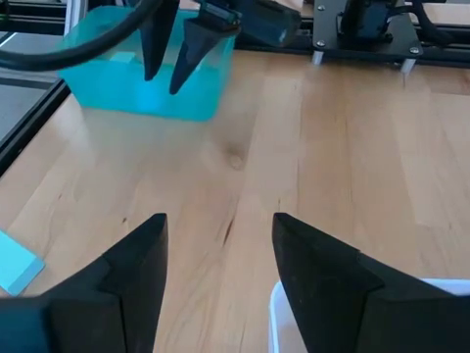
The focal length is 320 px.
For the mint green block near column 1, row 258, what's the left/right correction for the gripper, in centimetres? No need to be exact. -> Estimate: 16 cm left.
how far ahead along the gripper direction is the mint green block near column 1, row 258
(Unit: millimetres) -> 103 mm more.
